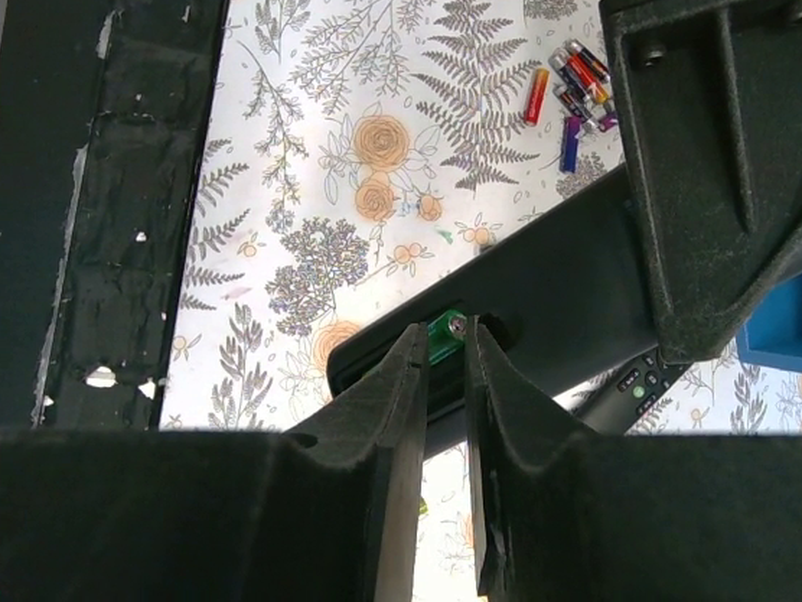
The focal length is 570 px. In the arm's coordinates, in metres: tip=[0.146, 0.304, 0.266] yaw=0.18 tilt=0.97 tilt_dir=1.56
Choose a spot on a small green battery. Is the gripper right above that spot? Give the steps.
Small green battery: pixel (446, 331)
Where the gripper would land: (441, 333)
Error right in the image: about 0.001 m
Error up in the image: about 0.001 m
Image right, in the arm's axes = (cos(yaw), sin(yaw)) = (cos(0.18), sin(0.18)) = (0.984, 0.179)
Image up, in the arm's axes = (-sin(yaw), cos(yaw)) = (-0.179, 0.984)
Move = error right * image right + error up * image up = 0.001 * (0.984, 0.179) + 0.001 * (-0.179, 0.984) = (0.001, 0.001) m
Goal = tip + move = (0.146, 0.304) + (0.001, 0.001) = (0.147, 0.305) m
Distance to move = sqrt(0.001^2 + 0.001^2) = 0.001 m
Lined up (within 0.02 m)? 0.001 < 0.02, so yes
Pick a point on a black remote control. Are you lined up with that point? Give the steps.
Black remote control: pixel (639, 384)
Where the gripper would land: (441, 333)
Error right in the image: about 0.217 m
Error up in the image: about -0.054 m
Image right, in the arm's axes = (cos(yaw), sin(yaw)) = (cos(0.18), sin(0.18)) = (0.984, 0.179)
Image up, in the arm's axes = (-sin(yaw), cos(yaw)) = (-0.179, 0.984)
Move = error right * image right + error up * image up = 0.217 * (0.984, 0.179) + (-0.054) * (-0.179, 0.984) = (0.223, -0.014) m
Goal = tip + move = (0.146, 0.304) + (0.223, -0.014) = (0.369, 0.290) m
Distance to move = sqrt(0.223^2 + (-0.014)^2) = 0.223 m
Lined up (within 0.02 m)? 0.223 >= 0.02, so no
